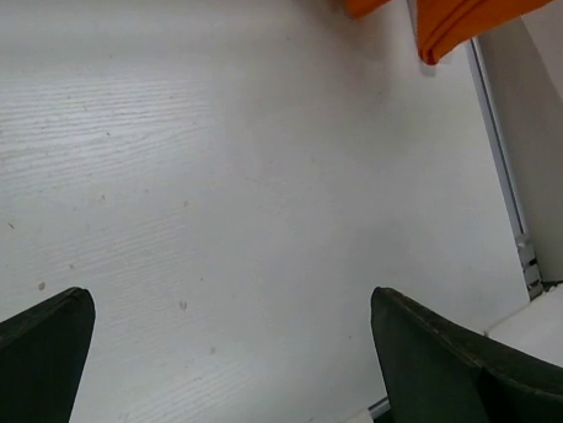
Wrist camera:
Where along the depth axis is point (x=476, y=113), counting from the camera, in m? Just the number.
0.643

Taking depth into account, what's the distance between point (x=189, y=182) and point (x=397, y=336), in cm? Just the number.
30.3

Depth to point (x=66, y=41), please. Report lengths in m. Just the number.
0.362

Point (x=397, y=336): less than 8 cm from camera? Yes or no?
no

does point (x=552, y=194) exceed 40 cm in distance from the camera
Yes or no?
yes

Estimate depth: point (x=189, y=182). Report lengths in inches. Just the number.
15.8

